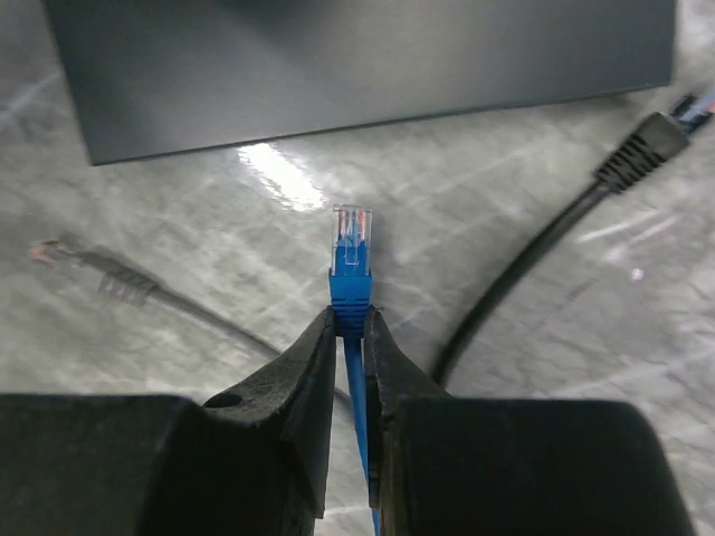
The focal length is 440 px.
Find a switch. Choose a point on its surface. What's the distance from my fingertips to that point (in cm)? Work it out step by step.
Where the fingertips would meet: at (350, 320), depth ≈ 14.9 cm
Switch: at (335, 67), depth ≈ 11.3 cm
Forward = object depth - fingertip depth = 11.3 - 14.9 = -3.6 cm
Right of the fingertips ≈ -0.3 cm
Down from the fingertips ≈ -7.0 cm
Total distance = sqrt(forward^2 + right^2 + down^2) = sqrt((-3.6)^2 + (-0.3)^2 + (-7.0)^2) = 7.9 cm
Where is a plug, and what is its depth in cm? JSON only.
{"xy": [353, 240], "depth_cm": 13.2}
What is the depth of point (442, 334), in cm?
15.7
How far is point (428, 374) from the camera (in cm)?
16.3
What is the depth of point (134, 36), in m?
0.116
